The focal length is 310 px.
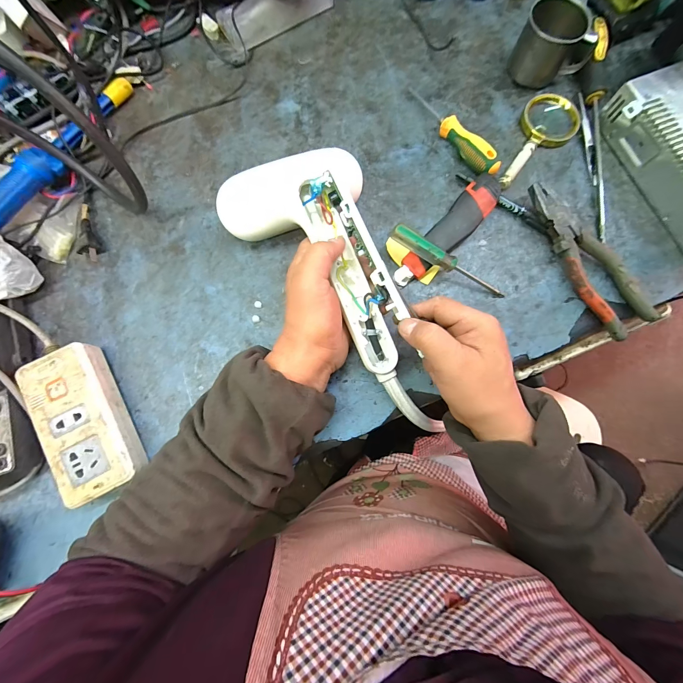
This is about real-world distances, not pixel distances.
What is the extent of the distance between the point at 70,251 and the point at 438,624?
0.489 metres

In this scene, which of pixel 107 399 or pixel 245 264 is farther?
pixel 245 264

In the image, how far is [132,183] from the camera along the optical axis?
11.94 inches

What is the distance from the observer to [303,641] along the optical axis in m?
0.180

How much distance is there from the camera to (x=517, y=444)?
24.9 cm

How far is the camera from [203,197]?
0.382 m

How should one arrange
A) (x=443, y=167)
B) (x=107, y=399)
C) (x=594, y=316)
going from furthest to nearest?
(x=443, y=167) > (x=594, y=316) > (x=107, y=399)

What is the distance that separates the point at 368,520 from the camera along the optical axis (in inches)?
11.62

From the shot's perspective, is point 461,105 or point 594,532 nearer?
point 594,532

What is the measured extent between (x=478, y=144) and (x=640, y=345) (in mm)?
1303

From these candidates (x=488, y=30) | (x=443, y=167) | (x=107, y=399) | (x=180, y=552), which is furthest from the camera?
(x=488, y=30)

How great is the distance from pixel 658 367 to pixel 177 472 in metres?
1.577

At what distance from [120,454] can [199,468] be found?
0.112 metres

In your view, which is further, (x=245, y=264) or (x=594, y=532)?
(x=245, y=264)

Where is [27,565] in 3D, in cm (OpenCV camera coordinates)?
(-30.9, 22.0, 30.9)

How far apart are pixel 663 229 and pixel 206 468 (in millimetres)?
556

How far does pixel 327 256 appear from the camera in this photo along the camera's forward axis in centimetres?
26.2

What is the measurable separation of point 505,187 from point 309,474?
3.269 ft

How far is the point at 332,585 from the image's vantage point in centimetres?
21.9

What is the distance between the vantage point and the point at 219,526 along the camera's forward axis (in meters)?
0.253

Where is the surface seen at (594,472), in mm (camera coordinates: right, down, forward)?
(223, 115, 276)

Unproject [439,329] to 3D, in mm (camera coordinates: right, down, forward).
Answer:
(80, -10, 257)

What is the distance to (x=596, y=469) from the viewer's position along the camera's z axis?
277 millimetres
